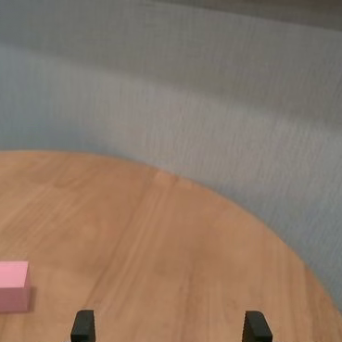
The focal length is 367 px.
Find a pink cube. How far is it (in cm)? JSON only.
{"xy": [7, 286], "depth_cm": 28.2}
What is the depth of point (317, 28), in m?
0.358
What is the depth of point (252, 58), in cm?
40.0
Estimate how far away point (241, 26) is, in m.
0.391
